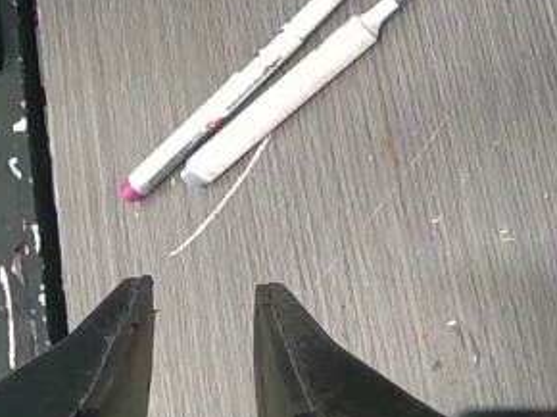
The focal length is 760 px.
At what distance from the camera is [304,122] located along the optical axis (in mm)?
288

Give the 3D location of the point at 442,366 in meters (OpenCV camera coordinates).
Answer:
(0.054, 0.052, 0.255)

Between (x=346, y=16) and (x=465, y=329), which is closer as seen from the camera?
(x=465, y=329)

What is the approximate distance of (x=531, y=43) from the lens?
0.25 meters

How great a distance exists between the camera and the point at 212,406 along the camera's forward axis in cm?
29.7

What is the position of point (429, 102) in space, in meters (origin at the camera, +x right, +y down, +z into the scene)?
(0.052, -0.036, 0.266)

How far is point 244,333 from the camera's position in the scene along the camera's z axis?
0.959 feet

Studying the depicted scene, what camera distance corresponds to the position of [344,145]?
0.28 m

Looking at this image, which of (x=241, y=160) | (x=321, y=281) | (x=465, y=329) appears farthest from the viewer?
(x=241, y=160)

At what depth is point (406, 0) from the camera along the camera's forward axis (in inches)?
10.75

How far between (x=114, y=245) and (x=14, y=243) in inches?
2.48

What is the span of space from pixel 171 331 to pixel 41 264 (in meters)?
0.08

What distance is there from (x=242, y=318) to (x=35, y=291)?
11.4 cm

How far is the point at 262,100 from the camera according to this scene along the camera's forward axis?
28.8 centimetres

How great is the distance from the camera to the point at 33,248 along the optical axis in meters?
0.35

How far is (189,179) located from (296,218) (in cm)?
4.8

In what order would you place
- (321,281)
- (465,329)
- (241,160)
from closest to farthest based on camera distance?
(465,329) → (321,281) → (241,160)

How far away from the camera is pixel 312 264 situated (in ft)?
0.92

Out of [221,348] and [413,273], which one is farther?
[221,348]

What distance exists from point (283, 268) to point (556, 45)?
0.396ft

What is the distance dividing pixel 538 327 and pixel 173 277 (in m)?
0.14

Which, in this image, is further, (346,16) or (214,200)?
(214,200)

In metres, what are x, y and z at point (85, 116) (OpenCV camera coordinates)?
(-0.090, -0.043, 0.344)
